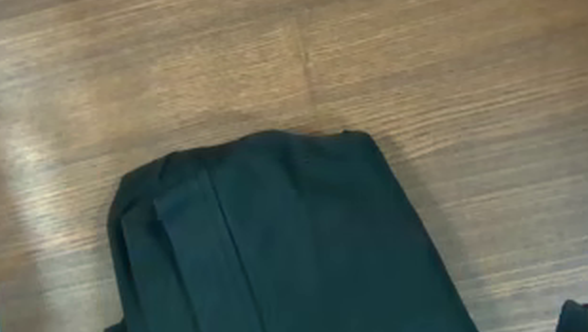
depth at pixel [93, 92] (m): 0.373
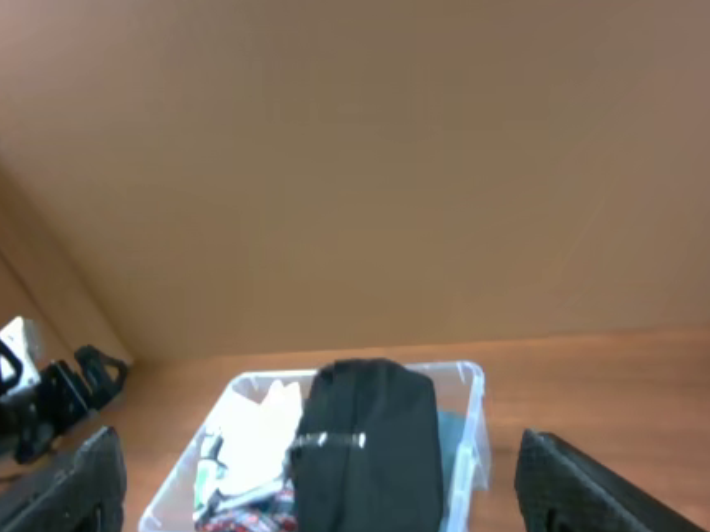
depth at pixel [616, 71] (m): 0.619
